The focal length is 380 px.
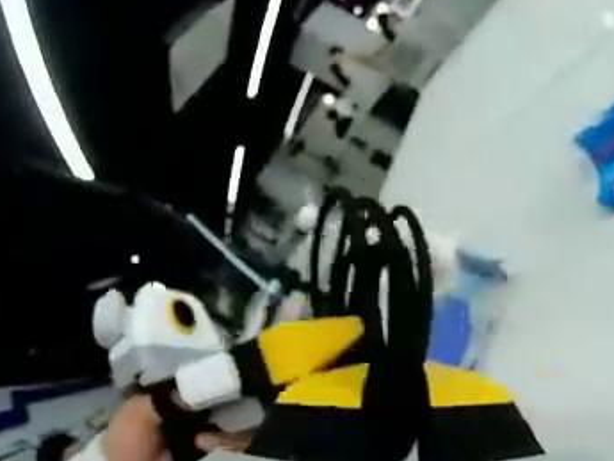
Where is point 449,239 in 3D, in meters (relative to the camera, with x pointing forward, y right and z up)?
(0.448, 0.176, -0.013)

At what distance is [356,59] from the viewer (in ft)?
10.940

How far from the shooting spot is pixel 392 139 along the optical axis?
4376mm

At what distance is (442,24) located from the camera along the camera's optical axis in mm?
994

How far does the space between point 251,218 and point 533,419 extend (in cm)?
513.9

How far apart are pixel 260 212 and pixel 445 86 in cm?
441.7

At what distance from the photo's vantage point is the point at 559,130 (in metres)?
0.305

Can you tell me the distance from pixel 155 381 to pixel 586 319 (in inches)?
10.39

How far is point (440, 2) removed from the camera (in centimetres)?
95.2

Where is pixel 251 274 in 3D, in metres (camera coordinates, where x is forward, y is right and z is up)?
(0.800, -0.119, -0.095)

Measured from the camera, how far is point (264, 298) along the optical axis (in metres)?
0.810

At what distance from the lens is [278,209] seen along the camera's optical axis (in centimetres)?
511.2

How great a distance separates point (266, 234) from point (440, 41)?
4373mm

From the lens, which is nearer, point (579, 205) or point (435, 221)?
point (579, 205)

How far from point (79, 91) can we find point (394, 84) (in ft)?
9.588

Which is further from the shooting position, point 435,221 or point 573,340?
point 435,221

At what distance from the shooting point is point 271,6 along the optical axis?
3.646 metres

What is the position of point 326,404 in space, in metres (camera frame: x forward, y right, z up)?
(0.088, 0.003, -0.044)

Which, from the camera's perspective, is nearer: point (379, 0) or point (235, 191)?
point (379, 0)

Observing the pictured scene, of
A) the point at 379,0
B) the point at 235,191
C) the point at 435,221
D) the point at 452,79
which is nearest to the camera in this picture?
the point at 435,221

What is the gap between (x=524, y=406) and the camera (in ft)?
0.667

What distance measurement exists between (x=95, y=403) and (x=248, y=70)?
156.09 inches

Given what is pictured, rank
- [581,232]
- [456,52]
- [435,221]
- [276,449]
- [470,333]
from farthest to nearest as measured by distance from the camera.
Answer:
1. [456,52]
2. [435,221]
3. [470,333]
4. [581,232]
5. [276,449]
